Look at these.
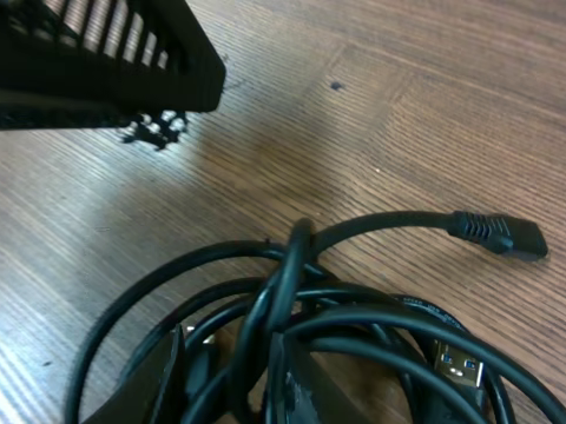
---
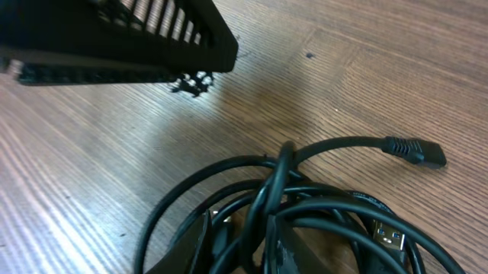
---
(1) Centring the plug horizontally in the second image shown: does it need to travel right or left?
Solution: Left.
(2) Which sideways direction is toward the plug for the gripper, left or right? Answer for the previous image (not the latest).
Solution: Right.
